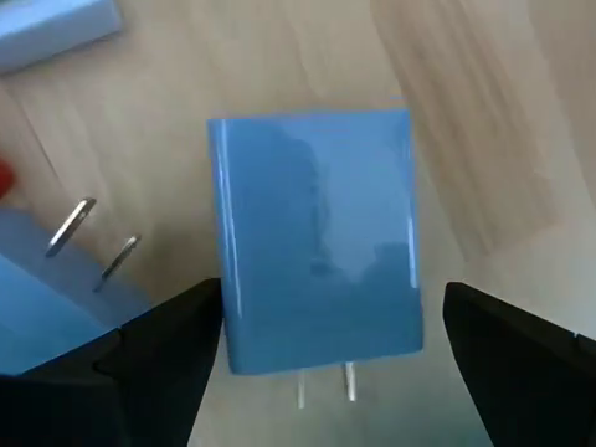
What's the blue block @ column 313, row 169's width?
The blue block @ column 313, row 169 has a width of 4.3 centimeters.

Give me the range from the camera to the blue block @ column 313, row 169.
From the viewpoint of this photo, the blue block @ column 313, row 169 is 8.6 centimeters away.

